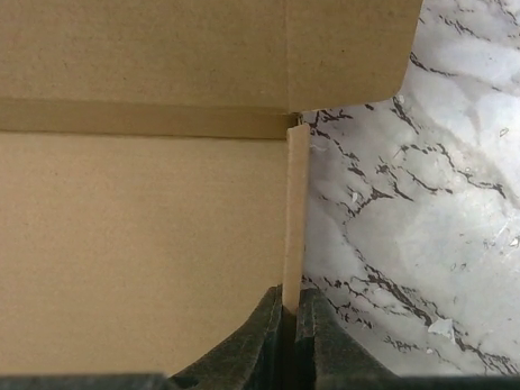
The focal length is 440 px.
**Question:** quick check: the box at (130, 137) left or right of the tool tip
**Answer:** Easy: left.

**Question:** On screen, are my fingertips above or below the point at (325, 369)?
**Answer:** The fingertips appear above the point at (325, 369) in the shot.

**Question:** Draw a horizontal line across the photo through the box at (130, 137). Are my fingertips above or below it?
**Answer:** In the photo, the fingertips are below the box at (130, 137).

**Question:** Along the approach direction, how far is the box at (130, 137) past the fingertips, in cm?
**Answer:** Around 4.1 cm forward.

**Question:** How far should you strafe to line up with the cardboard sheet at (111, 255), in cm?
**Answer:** 6.5 cm to the left or so.

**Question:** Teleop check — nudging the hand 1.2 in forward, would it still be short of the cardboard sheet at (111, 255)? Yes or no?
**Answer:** No

